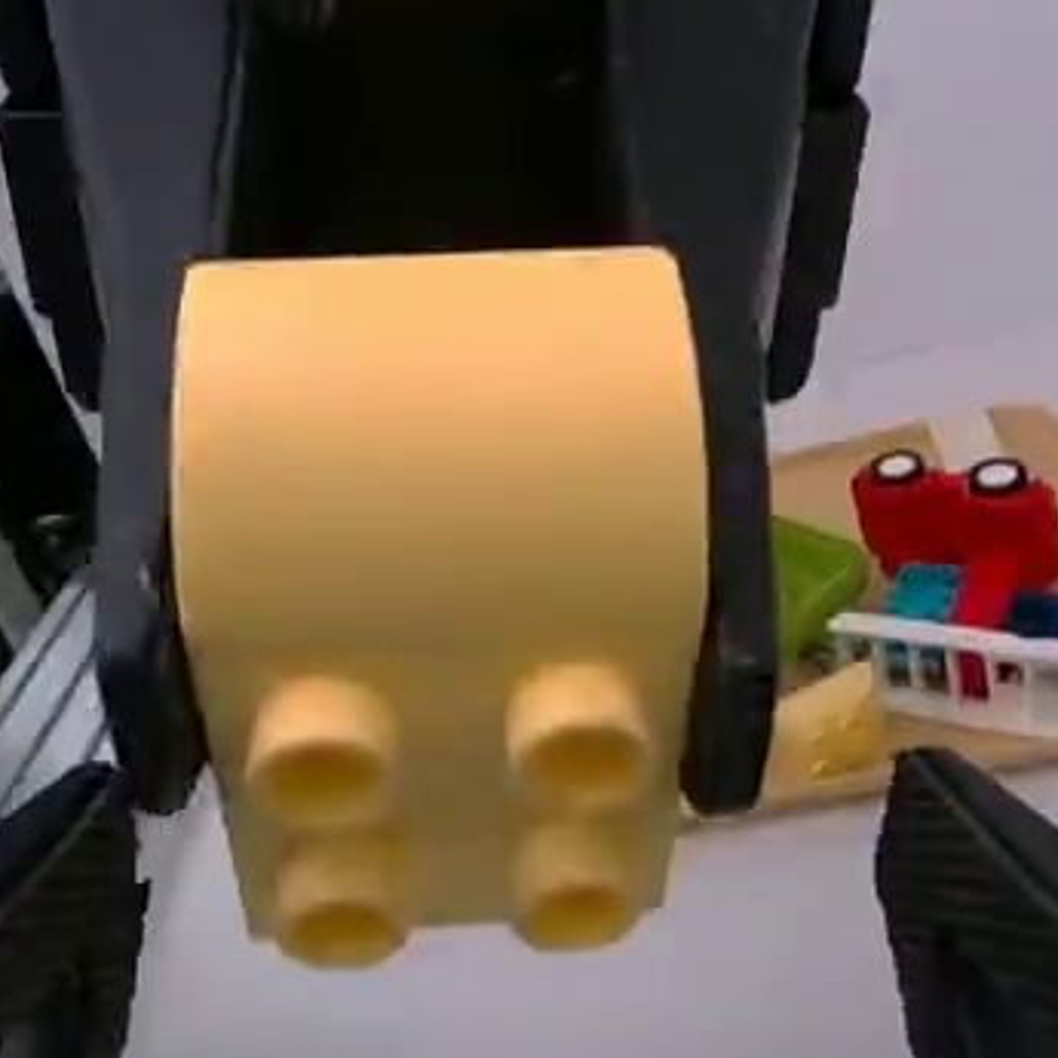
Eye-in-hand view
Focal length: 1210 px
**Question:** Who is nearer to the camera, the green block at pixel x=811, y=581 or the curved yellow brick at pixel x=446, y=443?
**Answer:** the curved yellow brick

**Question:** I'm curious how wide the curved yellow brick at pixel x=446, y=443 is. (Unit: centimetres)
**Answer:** around 3.2 cm

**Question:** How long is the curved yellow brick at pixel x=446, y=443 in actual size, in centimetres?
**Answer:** around 4.7 cm

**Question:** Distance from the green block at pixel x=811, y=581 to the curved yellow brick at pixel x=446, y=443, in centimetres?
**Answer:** around 51.5 cm

